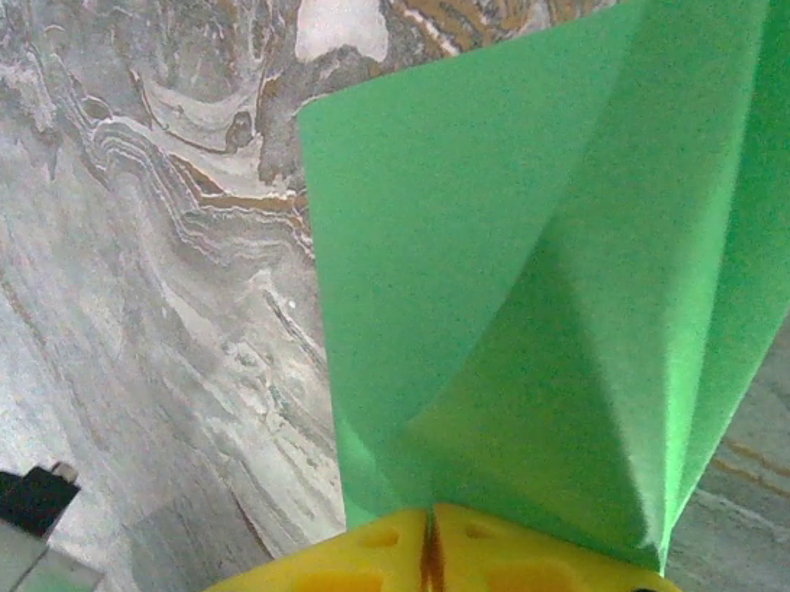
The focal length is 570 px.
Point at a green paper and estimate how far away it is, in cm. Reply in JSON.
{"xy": [575, 217], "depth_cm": 6.9}
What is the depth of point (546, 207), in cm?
7.1
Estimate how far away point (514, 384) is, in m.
0.078
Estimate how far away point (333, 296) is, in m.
0.101
